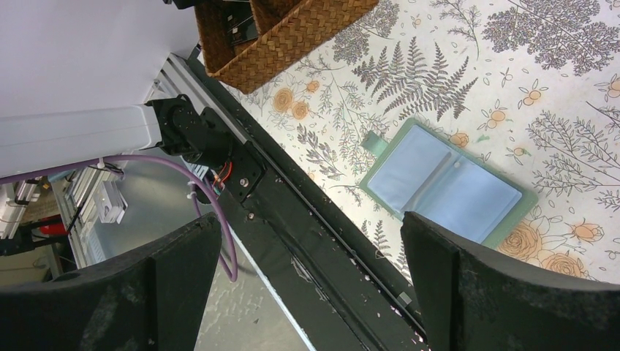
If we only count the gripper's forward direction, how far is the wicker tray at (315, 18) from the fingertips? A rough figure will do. 35 centimetres along the approach axis.
